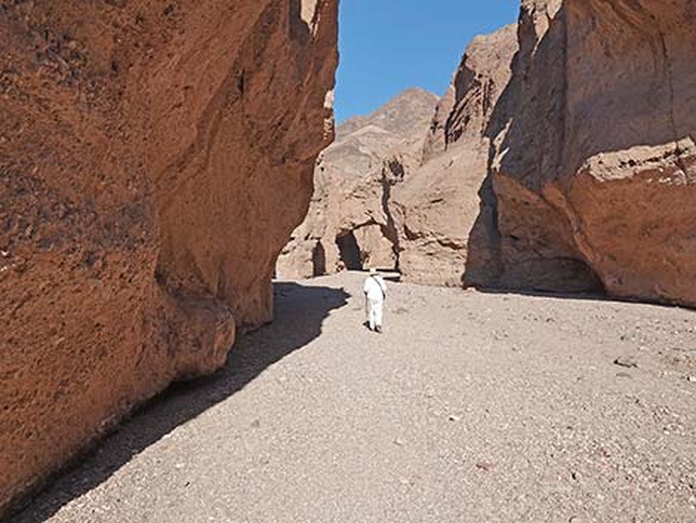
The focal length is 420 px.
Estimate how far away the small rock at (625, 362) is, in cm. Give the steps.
Edge pixels: (613, 361), (638, 363)
True size ≈ 27.9 cm
Size in the image = √((638 - 613)² + (363 - 361)²) = 25 px
Distance from the camera = focal length × true size / size in the image = 420 × 27.9 / 25 = 468.7 cm
